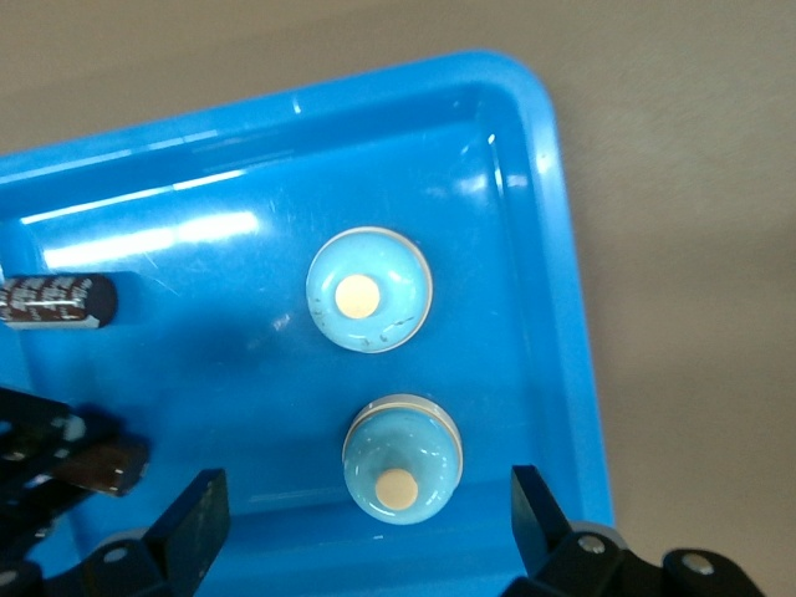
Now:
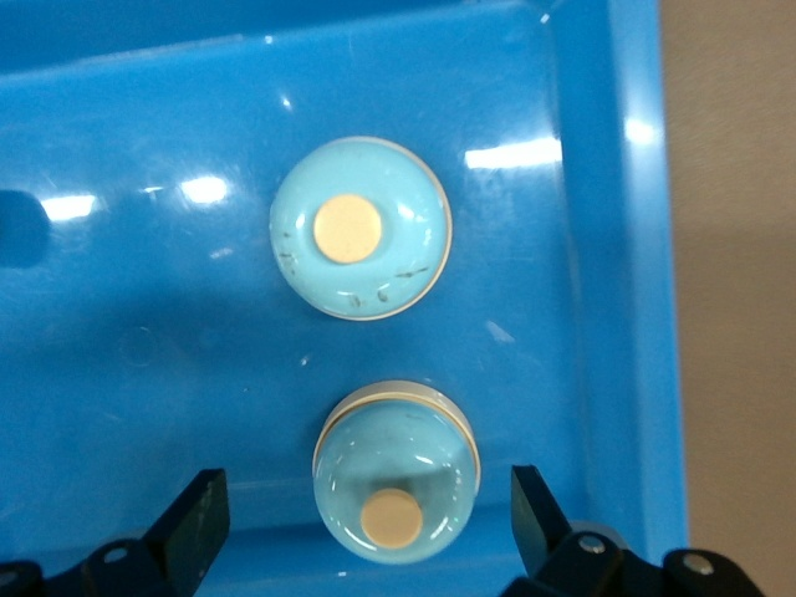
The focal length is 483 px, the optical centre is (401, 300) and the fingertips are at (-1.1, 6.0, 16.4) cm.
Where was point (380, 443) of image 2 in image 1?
[388, 438]
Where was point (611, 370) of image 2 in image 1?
[550, 382]
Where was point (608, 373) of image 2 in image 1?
[548, 385]
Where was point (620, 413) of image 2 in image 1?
[557, 414]
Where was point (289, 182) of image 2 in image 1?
[317, 263]
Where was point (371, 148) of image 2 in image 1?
[370, 238]
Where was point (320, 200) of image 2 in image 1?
[338, 278]
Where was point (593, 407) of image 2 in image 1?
[543, 410]
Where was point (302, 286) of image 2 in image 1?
[329, 333]
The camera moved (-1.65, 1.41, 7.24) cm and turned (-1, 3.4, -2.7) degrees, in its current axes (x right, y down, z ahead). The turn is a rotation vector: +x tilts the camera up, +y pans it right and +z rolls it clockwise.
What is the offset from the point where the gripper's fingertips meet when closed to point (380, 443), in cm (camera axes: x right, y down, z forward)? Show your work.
Same point in image 1: (388, 438)
Lens distortion: small
Without the rotation = (388, 438) rotated by (1, -3.4, 2.7) degrees = (353, 428)
Disparity in x = 353 - 380 = -27 px
Pixels from centre = 353 - 401 = -48 px
Depth = (focal length * move right - pixels from centre * move ahead) / disparity = (483 * (-1.65) - (-48) * 7.24) / (-27) = (-796.95 - (-347.52)) / (-27) = -449.43 / (-27) = 16.6 cm
Right of the camera = (x - centre x) * depth / focal length = (380 - 401) * 16.6 / 483 = -0.7 cm
Down from the camera = (y - centre y) * depth / focal length = (443 - 300) * 16.6 / 483 = 4.9 cm
Offset = (right, down, depth) - fingertips = (-0.7, 4.9, 16.6) - (-1.1, 6.0, 16.4) = (0.4, -1.1, 0.2) cm
Between the fingers? maybe
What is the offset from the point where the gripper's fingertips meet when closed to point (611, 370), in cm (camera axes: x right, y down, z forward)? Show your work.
Same point in image 1: (550, 382)
Lens distortion: small
Without the rotation = (550, 382) rotated by (1, -3.4, 2.7) degrees = (515, 378)
Disparity in x = 515 - 611 = -96 px
Pixels from centre = 515 - 401 = 114 px
Depth = (focal length * move right - pixels from centre * move ahead) / disparity = (483 * (-1.65) - 114 * 7.24) / (-96) = (-796.95 - 825.36) / (-96) = -1622.31 / (-96) = 16.9 cm
Right of the camera = (x - centre x) * depth / focal length = (611 - 401) * 16.9 / 483 = 7.3 cm
Down from the camera = (y - centre y) * depth / focal length = (370 - 300) * 16.9 / 483 = 2.4 cm
Offset = (right, down, depth) - fingertips = (7.3, 2.4, 16.9) - (-1.1, 6.0, 16.4) = (8.4, -3.6, 0.5) cm
Between the fingers? no
